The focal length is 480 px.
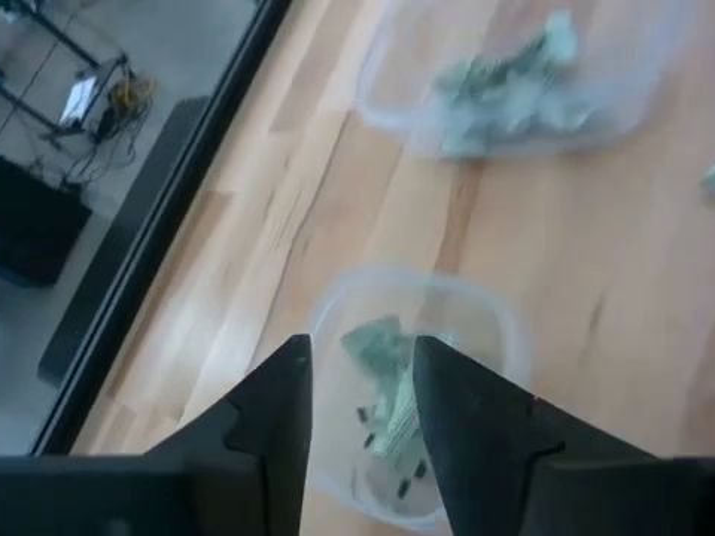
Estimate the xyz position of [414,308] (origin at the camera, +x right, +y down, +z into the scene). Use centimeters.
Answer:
(2.7, 2.0, 23.9)

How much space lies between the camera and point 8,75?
3.836 meters

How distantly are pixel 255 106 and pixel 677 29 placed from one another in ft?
0.945

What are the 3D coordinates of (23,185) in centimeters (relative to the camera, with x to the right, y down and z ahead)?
(-158.3, -39.2, 215.3)

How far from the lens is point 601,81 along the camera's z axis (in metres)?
0.244

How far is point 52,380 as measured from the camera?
1.937 m

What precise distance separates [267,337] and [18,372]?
2433 millimetres

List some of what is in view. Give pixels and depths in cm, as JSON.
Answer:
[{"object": "wrapper", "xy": [380, 359], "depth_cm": 20.1}]

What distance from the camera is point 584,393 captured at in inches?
7.42

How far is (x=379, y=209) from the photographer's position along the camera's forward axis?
28.2 centimetres

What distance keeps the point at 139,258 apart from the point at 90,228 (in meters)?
2.318

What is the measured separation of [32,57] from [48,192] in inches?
92.96

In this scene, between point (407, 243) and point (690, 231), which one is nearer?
point (690, 231)

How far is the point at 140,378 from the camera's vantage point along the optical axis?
323 millimetres

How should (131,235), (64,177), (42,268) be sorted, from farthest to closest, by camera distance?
(64,177) > (42,268) > (131,235)

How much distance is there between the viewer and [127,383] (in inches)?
12.88

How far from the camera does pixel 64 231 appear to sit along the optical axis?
2.317 metres

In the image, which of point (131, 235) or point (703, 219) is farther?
point (131, 235)
